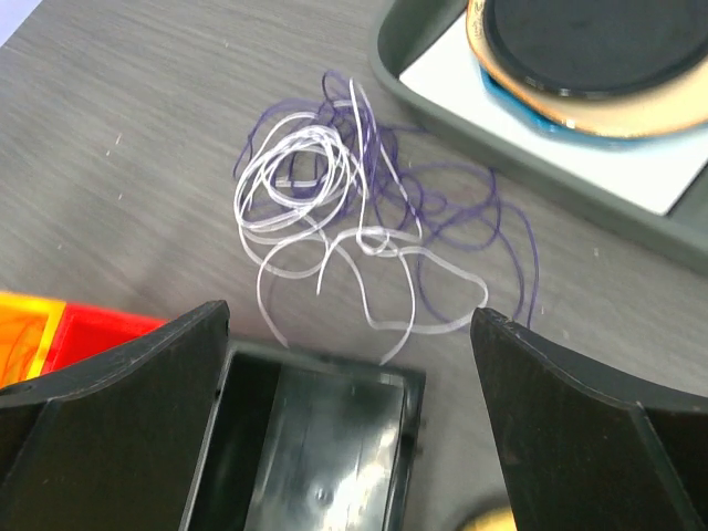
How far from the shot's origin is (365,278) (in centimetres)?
33.4

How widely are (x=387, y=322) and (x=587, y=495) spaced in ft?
0.806

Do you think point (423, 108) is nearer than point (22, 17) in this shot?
Yes

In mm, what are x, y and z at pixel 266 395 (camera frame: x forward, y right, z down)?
(296, -61, 89)

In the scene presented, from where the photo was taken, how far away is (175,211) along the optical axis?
0.389 m

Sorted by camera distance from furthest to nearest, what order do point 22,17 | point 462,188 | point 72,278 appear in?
point 22,17 > point 72,278 > point 462,188

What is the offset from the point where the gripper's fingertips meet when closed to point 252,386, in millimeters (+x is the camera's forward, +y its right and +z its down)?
(128, -63, 60)

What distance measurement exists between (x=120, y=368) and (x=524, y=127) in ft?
0.982

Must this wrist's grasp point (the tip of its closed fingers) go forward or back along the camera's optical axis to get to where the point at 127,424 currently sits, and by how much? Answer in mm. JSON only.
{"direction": "back", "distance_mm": 65}

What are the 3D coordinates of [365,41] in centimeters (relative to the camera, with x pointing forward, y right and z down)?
(40.6, 0.9, -21.0)

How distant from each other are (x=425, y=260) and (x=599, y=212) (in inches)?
4.74

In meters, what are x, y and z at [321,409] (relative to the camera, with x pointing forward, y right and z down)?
(0.304, -0.024, 0.102)

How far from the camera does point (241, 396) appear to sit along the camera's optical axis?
0.266m

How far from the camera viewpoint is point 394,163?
1.180 ft

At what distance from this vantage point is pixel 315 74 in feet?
1.329

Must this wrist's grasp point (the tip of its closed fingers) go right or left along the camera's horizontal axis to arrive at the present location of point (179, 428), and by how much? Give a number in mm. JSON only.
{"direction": "left", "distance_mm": 42}

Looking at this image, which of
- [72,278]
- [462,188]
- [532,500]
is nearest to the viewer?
[532,500]

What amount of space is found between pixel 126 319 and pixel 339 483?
17.6cm

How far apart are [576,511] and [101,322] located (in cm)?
28.8

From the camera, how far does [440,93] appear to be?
0.331m

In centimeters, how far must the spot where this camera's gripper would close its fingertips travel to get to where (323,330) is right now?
18.3

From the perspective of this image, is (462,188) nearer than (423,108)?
No

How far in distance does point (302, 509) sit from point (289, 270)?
171mm

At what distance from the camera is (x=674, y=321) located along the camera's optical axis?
283mm

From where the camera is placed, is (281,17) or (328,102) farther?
(281,17)

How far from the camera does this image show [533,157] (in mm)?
271

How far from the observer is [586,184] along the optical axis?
0.259m
